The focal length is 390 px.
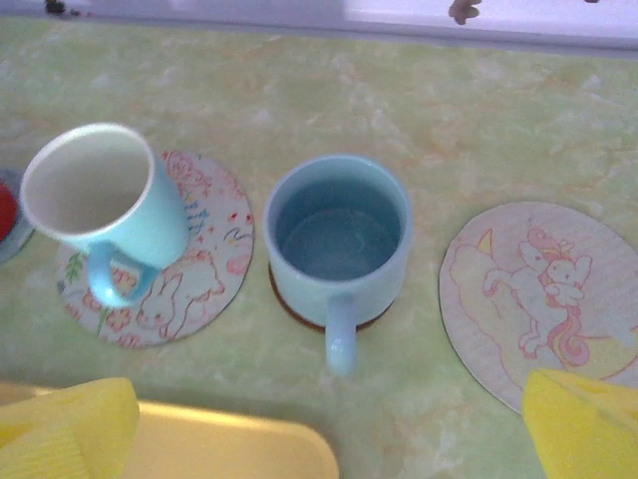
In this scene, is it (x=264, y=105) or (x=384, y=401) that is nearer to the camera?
(x=384, y=401)

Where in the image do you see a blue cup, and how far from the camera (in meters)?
(339, 228), 0.320 meters

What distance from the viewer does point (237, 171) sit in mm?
364

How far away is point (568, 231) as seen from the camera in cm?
33.0

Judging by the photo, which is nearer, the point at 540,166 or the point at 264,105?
the point at 540,166

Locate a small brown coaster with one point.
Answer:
(286, 306)

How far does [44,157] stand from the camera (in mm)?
249

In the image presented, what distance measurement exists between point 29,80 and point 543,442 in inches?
21.14

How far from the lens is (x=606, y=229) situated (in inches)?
12.98

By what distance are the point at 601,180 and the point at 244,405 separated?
0.36 metres

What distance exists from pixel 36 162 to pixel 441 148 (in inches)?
12.70

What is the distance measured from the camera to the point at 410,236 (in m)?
0.23

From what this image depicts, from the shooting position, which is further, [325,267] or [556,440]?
[325,267]

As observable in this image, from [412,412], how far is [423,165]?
21.3 centimetres

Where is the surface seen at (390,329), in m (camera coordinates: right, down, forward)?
(0.054, 0.070, 0.304)

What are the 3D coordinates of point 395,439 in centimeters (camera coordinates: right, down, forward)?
(5.2, 14.2, 27.5)

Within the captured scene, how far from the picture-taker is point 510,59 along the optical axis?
40.9 cm

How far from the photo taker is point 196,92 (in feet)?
1.32

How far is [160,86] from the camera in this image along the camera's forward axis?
0.41m

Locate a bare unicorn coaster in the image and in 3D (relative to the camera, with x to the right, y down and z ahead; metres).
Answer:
(543, 289), at (0.179, 0.040, 0.311)
